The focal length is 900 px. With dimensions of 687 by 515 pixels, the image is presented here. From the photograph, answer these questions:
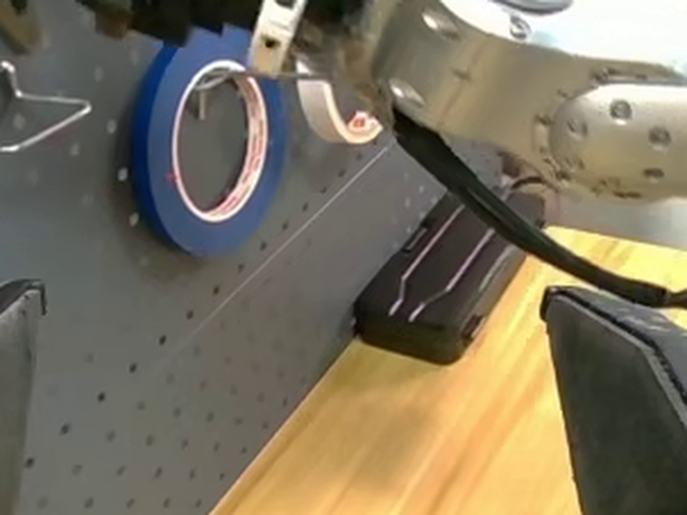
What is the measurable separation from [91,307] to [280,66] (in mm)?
183

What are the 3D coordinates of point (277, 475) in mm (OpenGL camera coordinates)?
(-42, -134, -548)

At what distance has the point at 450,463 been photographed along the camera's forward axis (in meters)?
0.549

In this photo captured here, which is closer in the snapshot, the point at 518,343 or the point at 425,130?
the point at 425,130

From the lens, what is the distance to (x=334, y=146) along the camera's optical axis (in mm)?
577

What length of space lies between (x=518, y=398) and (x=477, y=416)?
0.104 feet

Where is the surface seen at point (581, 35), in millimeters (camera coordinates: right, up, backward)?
(62, 59, -248)

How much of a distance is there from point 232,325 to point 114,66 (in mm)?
177

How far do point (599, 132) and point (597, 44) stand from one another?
1.04 inches

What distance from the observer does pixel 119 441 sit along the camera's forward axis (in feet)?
1.426

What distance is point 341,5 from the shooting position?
26.2 cm

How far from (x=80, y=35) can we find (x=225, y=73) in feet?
0.294

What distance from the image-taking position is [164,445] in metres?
0.470

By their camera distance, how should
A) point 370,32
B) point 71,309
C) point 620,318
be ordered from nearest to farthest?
1. point 620,318
2. point 370,32
3. point 71,309

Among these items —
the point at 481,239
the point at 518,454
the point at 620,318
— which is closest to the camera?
the point at 620,318

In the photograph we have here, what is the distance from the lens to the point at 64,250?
0.380 metres

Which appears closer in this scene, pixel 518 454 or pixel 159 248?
pixel 159 248

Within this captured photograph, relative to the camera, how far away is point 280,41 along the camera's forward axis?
25.8cm

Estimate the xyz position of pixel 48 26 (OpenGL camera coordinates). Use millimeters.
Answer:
(-119, 93, -348)

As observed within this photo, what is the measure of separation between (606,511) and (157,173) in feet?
1.067

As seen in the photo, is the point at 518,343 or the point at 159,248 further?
the point at 518,343

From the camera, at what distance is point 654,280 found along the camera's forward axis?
2.282ft

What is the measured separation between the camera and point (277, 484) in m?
0.541
